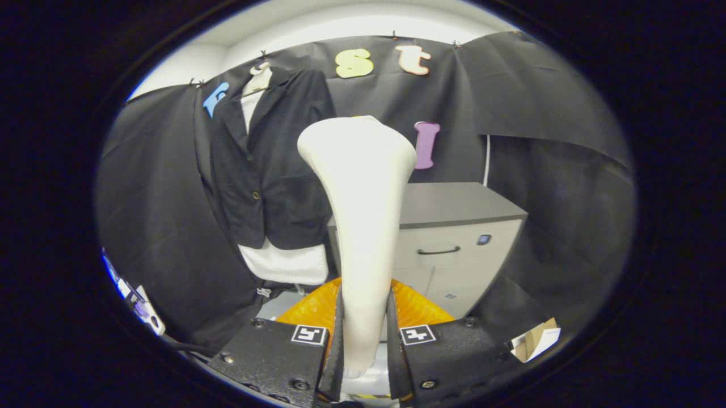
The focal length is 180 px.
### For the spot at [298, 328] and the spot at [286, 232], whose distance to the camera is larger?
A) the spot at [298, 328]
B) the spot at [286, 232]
B

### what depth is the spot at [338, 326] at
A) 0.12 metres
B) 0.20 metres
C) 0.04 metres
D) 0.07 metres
D

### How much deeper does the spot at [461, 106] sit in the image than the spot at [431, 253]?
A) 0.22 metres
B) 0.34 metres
B

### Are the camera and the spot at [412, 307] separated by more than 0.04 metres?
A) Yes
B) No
A

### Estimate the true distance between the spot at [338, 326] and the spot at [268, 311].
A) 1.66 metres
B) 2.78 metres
A

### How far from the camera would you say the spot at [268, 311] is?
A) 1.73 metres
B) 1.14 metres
B

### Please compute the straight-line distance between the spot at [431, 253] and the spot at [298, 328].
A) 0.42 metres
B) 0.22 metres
A

